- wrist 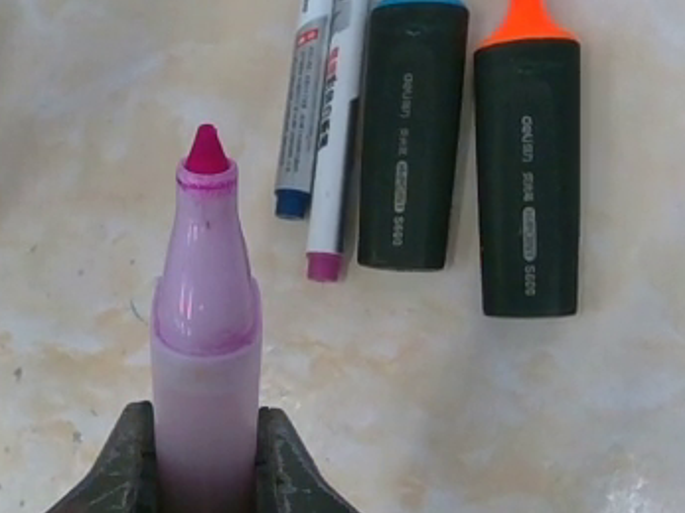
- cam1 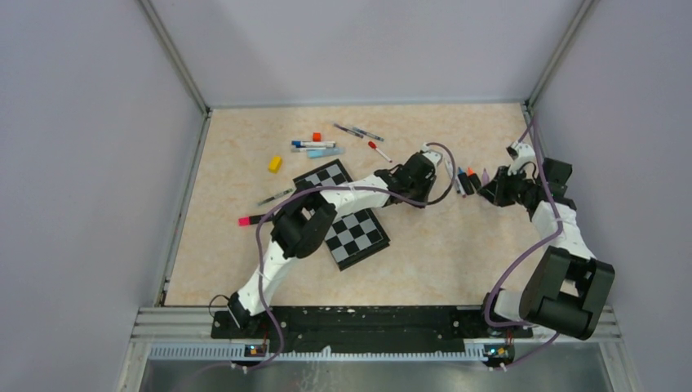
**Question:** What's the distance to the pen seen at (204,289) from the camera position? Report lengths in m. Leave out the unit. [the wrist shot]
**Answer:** 0.099

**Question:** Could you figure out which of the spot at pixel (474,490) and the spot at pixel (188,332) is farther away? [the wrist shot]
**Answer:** spot at pixel (474,490)

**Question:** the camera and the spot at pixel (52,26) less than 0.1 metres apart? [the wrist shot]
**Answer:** No

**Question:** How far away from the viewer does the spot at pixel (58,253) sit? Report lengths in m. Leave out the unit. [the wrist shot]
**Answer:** 0.270

